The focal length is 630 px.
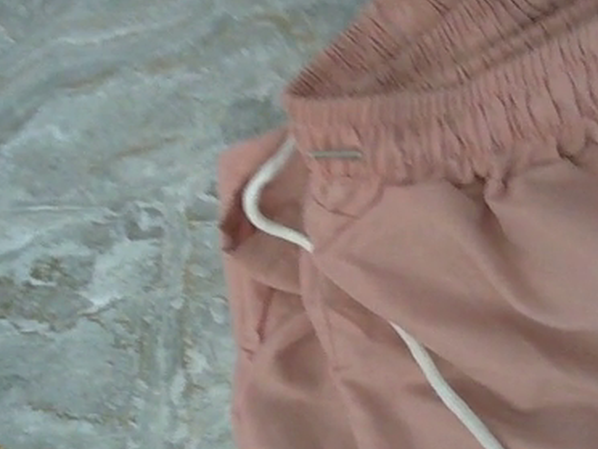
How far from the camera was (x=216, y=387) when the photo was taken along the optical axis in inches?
11.95

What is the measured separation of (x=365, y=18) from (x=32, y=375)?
0.882 feet

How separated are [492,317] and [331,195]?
0.071 metres

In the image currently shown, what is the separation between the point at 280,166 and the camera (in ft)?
0.806

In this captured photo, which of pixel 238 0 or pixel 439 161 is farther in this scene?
pixel 238 0

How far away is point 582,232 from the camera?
19.8 cm

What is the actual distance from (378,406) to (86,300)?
189 mm

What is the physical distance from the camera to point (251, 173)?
0.927 ft

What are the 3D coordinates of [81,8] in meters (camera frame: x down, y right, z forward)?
(-0.133, -0.135, 0.390)

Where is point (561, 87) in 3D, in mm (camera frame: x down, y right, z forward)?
(-44, 85, 202)

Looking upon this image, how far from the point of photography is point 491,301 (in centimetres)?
21.4

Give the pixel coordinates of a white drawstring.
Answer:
(478, 432)

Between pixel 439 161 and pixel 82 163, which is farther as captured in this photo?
pixel 82 163

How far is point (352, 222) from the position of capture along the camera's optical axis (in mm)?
227

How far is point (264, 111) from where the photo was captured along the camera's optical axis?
0.316m

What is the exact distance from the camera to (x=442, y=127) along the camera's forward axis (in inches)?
8.65

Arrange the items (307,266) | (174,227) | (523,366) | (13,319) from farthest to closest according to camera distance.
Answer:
(13,319) > (174,227) > (307,266) > (523,366)

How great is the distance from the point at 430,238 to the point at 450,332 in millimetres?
34
